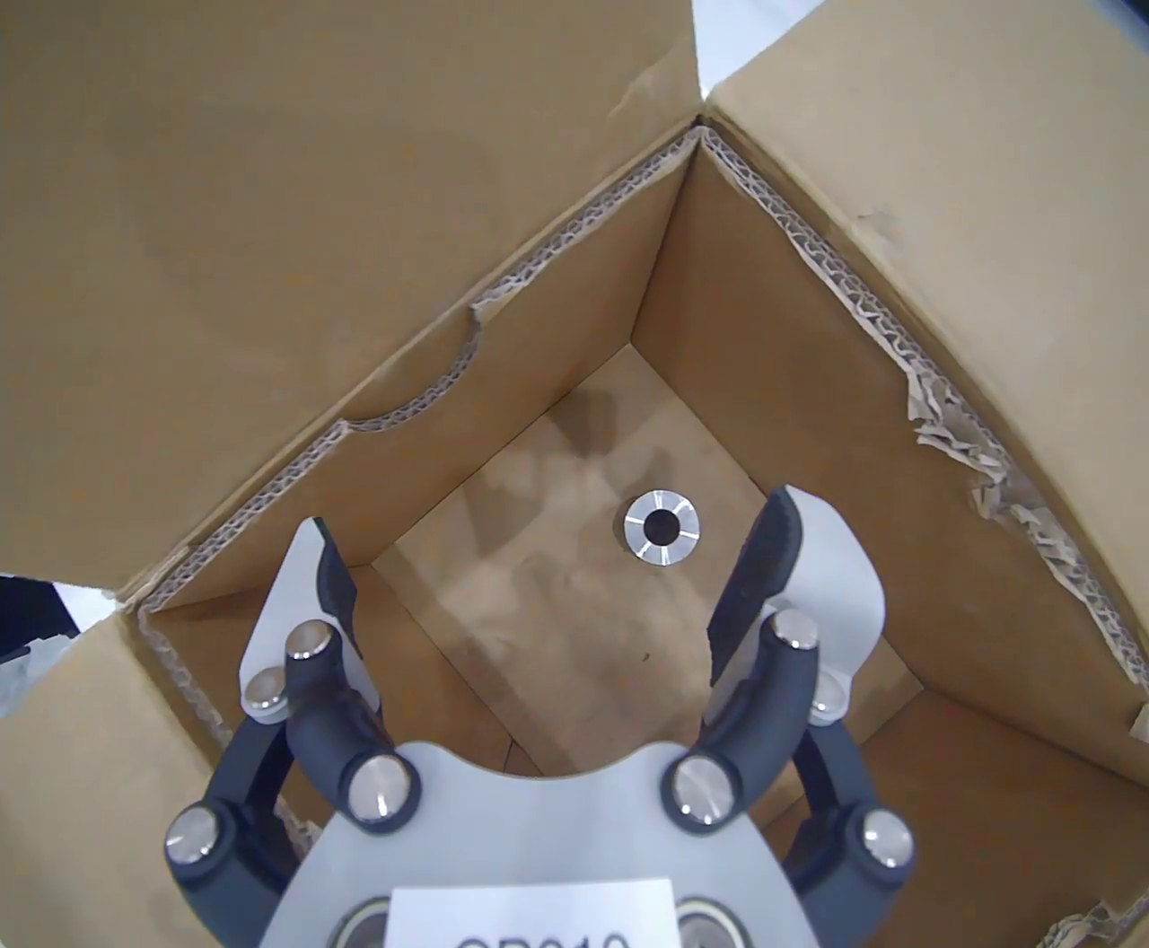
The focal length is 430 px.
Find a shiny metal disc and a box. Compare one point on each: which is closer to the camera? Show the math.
Shiny metal disc: at (660, 524), depth ≈ 21.9 cm
Box: at (253, 232), depth ≈ 8.4 cm
Compare the depths: 8.4 < 21.9
Closer: box
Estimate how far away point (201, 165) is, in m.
0.07
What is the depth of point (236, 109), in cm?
6.9
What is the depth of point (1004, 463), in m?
0.12
